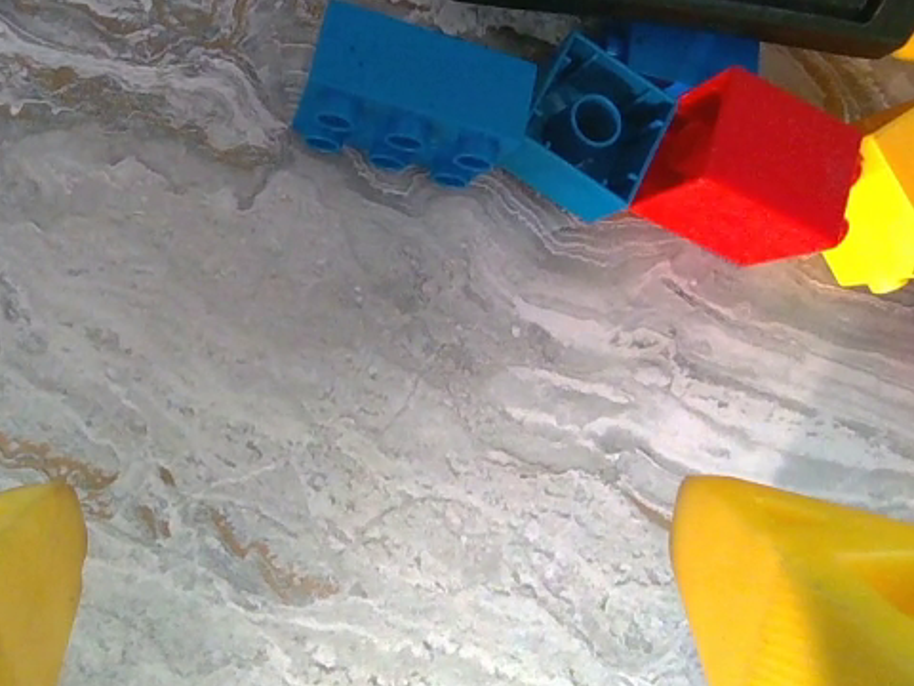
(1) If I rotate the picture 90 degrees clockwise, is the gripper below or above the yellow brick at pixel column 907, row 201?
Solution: Above.
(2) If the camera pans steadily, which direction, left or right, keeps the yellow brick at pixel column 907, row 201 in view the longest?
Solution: Right.
